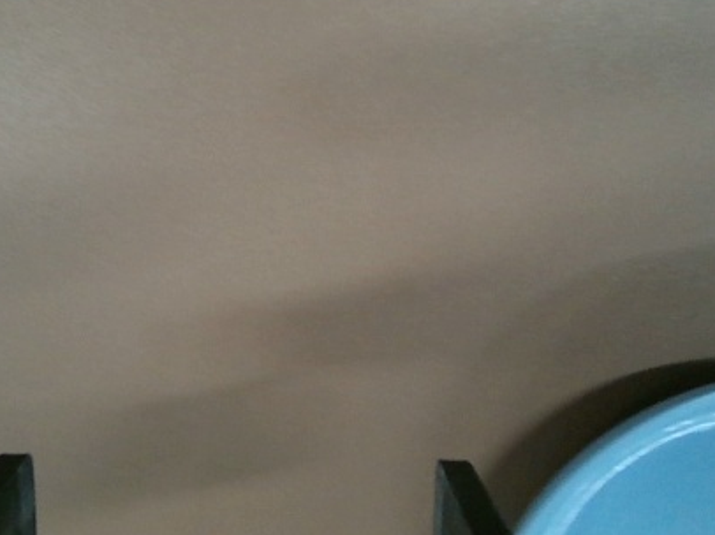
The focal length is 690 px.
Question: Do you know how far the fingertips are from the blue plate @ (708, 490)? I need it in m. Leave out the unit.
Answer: 0.175

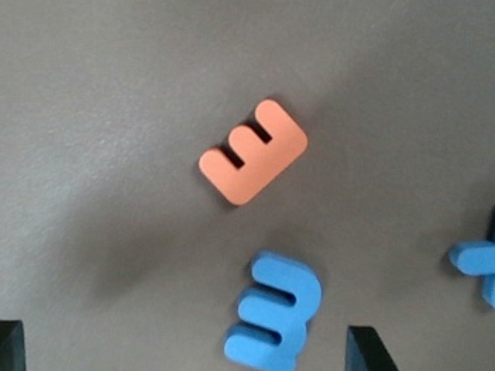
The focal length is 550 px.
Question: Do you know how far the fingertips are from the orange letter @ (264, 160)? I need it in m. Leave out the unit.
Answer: 0.063

